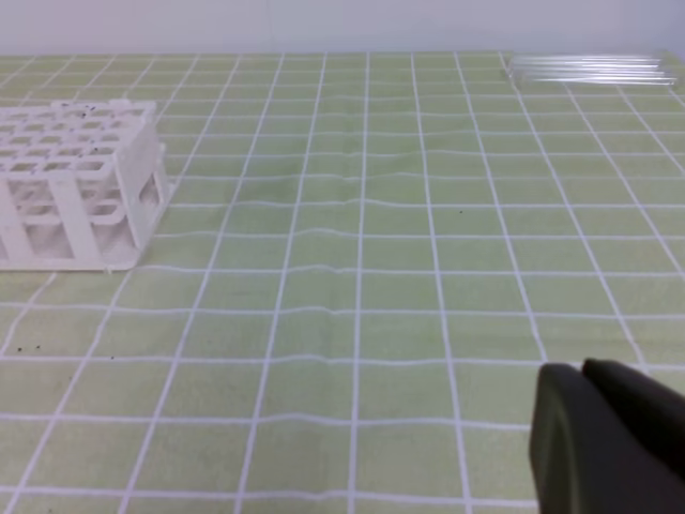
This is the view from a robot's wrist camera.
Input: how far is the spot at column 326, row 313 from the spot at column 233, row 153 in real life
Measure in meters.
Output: About 0.219 m, straight-line.
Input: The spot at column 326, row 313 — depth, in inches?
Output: It's about 14.3 in away.
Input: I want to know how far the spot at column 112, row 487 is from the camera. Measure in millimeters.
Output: 277 mm, roughly.
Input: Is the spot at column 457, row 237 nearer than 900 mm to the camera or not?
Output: Yes.
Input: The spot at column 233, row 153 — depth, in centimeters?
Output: Roughly 53.0 cm from the viewpoint.
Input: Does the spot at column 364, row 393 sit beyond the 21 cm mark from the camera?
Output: Yes.
